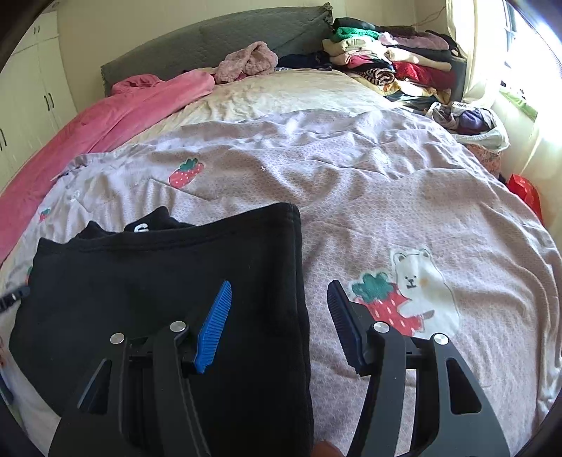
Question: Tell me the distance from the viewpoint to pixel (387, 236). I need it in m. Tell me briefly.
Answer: Roughly 0.173 m from the viewpoint.

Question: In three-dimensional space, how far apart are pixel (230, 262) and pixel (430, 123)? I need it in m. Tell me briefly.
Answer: Somewhere around 0.495 m.

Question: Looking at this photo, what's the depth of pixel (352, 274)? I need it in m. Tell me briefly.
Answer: Maybe 0.159 m.

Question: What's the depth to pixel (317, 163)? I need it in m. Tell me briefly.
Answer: That's 0.249 m.

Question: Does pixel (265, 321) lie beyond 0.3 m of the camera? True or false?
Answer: False

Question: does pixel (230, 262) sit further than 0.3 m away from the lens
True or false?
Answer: False

